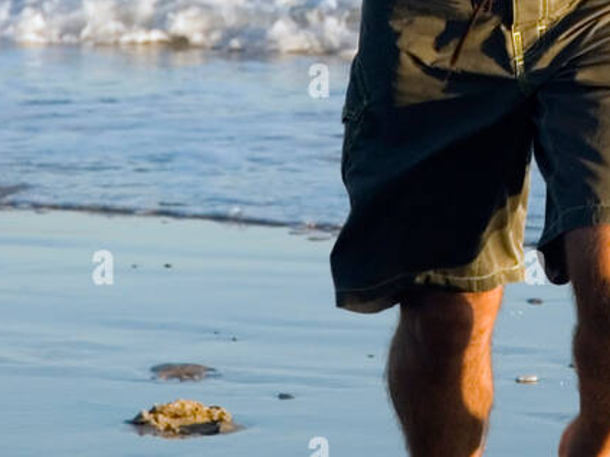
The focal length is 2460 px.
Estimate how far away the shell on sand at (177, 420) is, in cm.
548.8
